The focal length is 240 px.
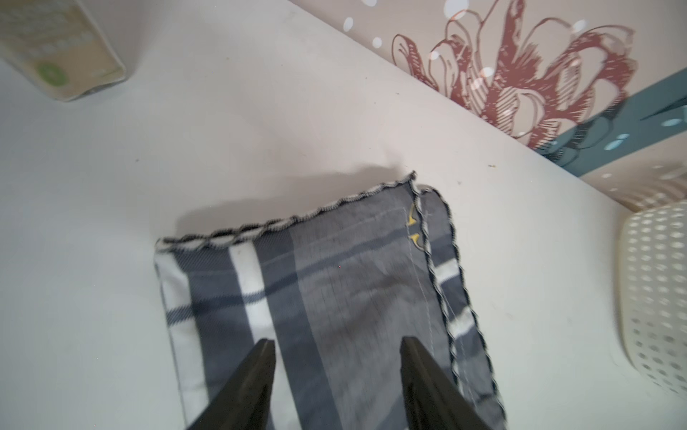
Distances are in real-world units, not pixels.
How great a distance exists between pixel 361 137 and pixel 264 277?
134 mm

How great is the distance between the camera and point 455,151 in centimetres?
24.7

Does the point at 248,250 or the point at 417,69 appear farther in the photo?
the point at 417,69

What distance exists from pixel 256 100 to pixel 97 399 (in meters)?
0.194

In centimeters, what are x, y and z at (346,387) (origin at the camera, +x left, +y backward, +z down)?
(-0.4, -17.1, 11.7)

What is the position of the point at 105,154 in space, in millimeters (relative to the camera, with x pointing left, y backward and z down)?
(144, -148, -32)

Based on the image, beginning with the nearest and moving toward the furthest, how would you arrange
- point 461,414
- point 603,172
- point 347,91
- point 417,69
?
1. point 461,414
2. point 347,91
3. point 417,69
4. point 603,172

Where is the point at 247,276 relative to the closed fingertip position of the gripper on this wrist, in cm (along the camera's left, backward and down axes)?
(5.7, -5.2, -1.3)

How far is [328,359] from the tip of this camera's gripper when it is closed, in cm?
8.9

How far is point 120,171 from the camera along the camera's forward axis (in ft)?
0.487

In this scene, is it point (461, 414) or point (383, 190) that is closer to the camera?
point (461, 414)

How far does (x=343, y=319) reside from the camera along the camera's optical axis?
178 millimetres

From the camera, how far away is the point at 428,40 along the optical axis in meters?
0.219

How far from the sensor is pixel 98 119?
14.9 cm

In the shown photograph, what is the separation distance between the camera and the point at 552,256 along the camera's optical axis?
0.884 ft

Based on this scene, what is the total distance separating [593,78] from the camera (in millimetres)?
218

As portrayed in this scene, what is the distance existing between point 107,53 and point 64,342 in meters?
0.150

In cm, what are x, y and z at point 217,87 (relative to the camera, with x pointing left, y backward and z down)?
(9.1, -17.8, -8.5)

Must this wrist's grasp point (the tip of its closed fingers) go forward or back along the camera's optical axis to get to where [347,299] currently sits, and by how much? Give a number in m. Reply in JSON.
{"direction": "forward", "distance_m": 0.086}

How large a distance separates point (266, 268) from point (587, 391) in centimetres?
35.1

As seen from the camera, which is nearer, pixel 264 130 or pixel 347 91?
pixel 264 130

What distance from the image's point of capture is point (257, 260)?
14.7 centimetres

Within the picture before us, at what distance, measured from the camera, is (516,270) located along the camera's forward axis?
24.7 cm

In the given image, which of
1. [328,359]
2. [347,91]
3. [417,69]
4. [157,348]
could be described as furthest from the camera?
[417,69]

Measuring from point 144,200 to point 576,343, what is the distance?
41.6 cm

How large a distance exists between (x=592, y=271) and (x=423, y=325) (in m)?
0.253

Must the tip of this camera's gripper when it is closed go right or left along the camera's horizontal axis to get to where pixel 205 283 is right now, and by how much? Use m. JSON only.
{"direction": "left", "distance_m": 0.078}
